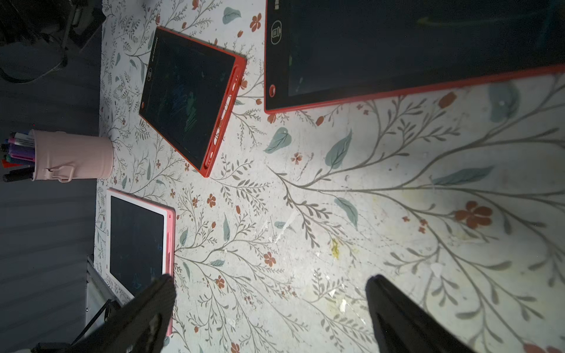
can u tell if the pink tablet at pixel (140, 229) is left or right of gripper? Left.
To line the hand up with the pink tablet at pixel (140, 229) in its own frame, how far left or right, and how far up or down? 244 mm to the left, then 157 mm down.
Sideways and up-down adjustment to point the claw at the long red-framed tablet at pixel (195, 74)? 109 mm to the left, then 80 mm up.
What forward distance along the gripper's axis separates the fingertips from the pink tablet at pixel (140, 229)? 212 mm.
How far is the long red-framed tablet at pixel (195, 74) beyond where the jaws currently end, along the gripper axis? 232 mm.
